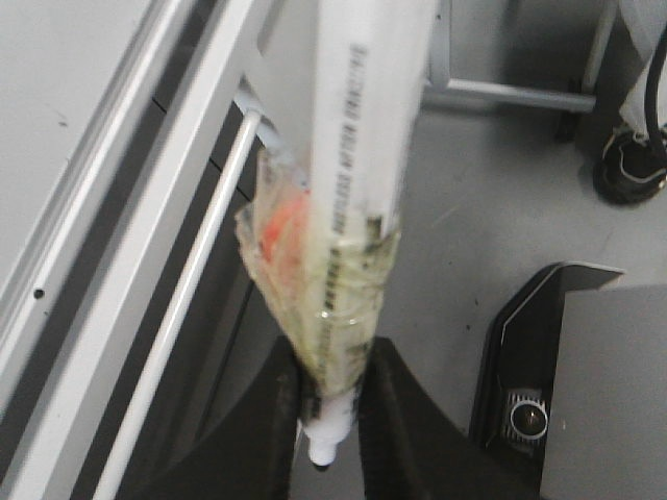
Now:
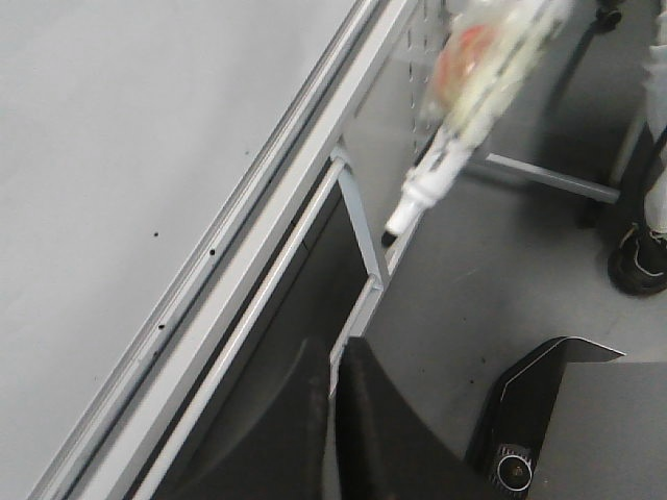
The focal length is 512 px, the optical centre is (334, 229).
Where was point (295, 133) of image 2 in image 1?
[154, 84]
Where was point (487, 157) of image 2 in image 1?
[447, 84]
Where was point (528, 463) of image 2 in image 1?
[542, 406]
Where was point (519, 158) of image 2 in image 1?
[483, 80]
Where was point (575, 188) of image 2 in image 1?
[547, 101]
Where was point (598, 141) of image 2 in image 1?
[564, 45]
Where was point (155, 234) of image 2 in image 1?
out of view
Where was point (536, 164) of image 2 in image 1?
[501, 82]
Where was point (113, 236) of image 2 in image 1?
out of view
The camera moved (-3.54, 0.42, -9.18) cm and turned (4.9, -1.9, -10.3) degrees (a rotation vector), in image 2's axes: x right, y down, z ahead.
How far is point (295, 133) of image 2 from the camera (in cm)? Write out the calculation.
Same point in image 1: (154, 84)
Lens distortion: small
Corrected for the turn = (154, 84) rotated by (-4.9, 1.9, 10.3) degrees = (200, 104)
Parallax in x = 200 - 295 = -95 px
Pixels from centre = 200 - 334 = -134 px
Depth = (focal length · move right - pixels from centre · move ahead) / parallax = (512 · (-3.54) - (-134) · (-9.18)) / (-95) = (-1812.48 - 1230.12) / (-95) = -3042.6 / (-95) = 32.0 cm
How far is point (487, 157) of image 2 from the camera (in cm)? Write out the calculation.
Same point in image 1: (447, 84)
Lens distortion: small
Corrected for the turn = (447, 84) rotated by (-4.9, 1.9, 10.3) degrees = (483, 153)
Parallax in x = 483 - 487 = -4 px, too small to triangulate
Estimated depth ≈ 110.7 cm
